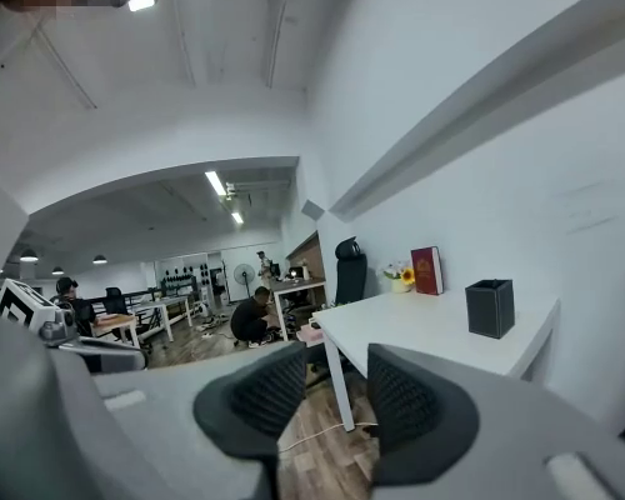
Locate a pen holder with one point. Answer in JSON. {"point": [489, 308]}
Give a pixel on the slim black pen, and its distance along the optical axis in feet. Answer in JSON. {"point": null, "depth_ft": null}
